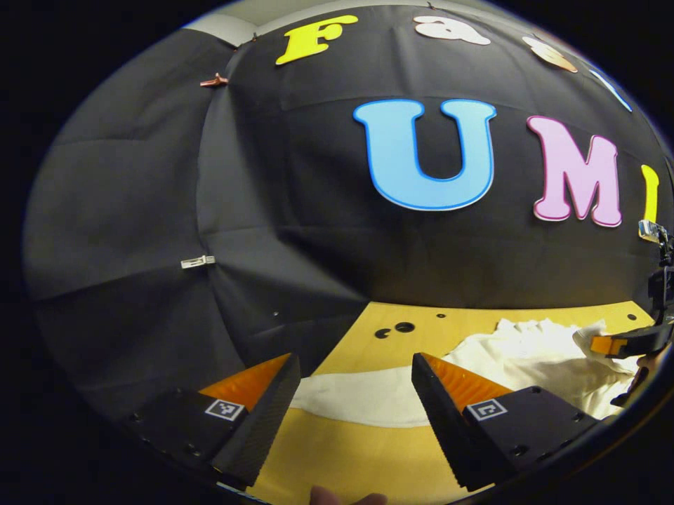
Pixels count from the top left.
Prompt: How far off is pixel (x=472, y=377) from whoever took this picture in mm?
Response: 90 mm.

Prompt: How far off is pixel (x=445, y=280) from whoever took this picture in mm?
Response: 578 mm.

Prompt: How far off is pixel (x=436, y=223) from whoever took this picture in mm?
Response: 511 mm.

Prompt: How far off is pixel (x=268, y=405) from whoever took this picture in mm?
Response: 79 mm.

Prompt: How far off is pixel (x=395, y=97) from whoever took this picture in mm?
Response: 409 mm.

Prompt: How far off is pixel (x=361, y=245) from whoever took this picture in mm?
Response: 625 mm.

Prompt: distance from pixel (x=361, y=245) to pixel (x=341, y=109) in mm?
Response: 431 mm.

